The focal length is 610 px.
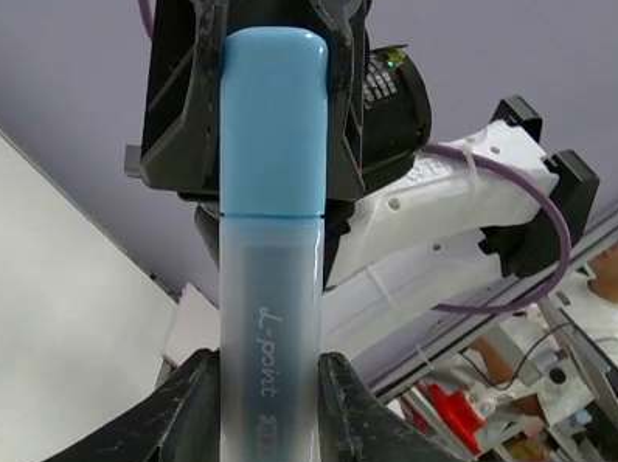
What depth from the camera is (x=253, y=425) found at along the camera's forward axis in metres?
0.136

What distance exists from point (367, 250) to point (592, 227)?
0.549 metres

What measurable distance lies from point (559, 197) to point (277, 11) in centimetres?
28.5

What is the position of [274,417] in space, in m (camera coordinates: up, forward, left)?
(-0.043, 0.136, 0.008)

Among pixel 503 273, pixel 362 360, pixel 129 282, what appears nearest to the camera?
pixel 503 273

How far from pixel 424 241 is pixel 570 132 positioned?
436mm

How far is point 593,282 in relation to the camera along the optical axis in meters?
1.643

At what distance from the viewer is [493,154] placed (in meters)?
0.420

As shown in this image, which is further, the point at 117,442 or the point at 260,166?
the point at 260,166

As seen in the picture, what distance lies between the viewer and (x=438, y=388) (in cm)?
157.5

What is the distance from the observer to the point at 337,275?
14.86 inches

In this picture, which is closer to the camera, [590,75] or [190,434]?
[190,434]

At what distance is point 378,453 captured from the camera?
3.15 inches

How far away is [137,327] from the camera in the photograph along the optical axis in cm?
64.6

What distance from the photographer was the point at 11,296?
1.671 ft

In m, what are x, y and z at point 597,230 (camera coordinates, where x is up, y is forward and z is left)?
(0.000, 0.809, -0.378)

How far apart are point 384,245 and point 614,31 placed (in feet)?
1.661

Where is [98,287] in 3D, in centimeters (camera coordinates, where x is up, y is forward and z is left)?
(-6.1, 63.7, 22.4)

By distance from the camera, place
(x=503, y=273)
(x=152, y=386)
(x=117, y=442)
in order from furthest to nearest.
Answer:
(x=152, y=386) → (x=503, y=273) → (x=117, y=442)

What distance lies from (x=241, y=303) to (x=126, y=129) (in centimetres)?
67.3

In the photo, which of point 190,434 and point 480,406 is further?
point 480,406

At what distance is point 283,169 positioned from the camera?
0.450 feet

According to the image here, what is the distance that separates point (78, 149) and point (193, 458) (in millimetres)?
734
